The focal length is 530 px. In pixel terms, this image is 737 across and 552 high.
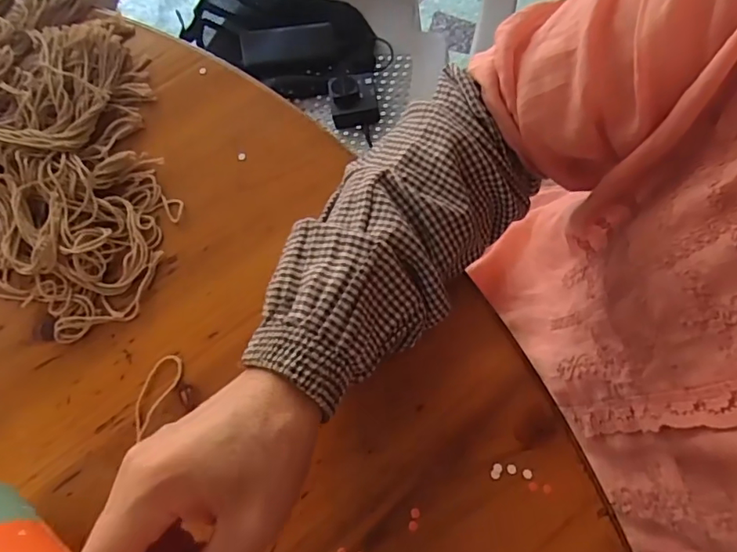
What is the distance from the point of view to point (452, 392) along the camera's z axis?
33.3 centimetres

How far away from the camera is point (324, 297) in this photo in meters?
0.267

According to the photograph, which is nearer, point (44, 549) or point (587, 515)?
point (44, 549)

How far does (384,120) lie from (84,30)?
47.9 centimetres

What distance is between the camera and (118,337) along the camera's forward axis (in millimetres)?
356

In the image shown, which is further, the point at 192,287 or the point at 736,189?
the point at 192,287

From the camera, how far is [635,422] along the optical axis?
13.96 inches

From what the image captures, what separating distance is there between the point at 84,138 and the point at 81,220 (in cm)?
6.4

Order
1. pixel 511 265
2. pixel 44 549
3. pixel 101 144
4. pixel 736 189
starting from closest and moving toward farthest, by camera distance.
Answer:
pixel 736 189 < pixel 44 549 < pixel 101 144 < pixel 511 265

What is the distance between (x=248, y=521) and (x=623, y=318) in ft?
0.818

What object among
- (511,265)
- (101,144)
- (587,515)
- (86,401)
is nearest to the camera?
(587,515)

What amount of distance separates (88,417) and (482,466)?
0.247m

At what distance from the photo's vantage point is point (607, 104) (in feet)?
0.870

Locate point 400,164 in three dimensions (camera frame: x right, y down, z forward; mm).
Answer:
(19, -67, 312)

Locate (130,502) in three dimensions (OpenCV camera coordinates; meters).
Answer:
(-0.088, 0.083, 0.203)

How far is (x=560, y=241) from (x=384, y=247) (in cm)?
22.7

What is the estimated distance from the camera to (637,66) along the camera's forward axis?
0.237 m

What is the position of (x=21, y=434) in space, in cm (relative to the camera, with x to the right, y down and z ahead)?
(-21.8, 9.9, 34.5)

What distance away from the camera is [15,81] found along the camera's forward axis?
39.4 centimetres

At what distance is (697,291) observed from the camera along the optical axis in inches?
10.49

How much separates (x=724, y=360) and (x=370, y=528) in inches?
8.30

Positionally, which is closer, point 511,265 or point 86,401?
point 86,401

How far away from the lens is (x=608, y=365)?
36.8 centimetres
